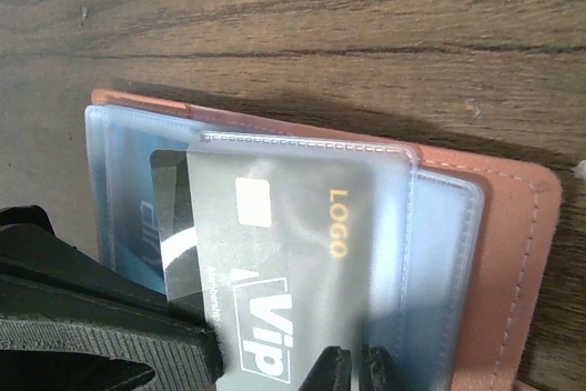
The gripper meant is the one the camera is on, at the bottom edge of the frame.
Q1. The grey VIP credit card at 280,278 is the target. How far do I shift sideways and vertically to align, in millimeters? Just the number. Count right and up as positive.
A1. (-18, 16)

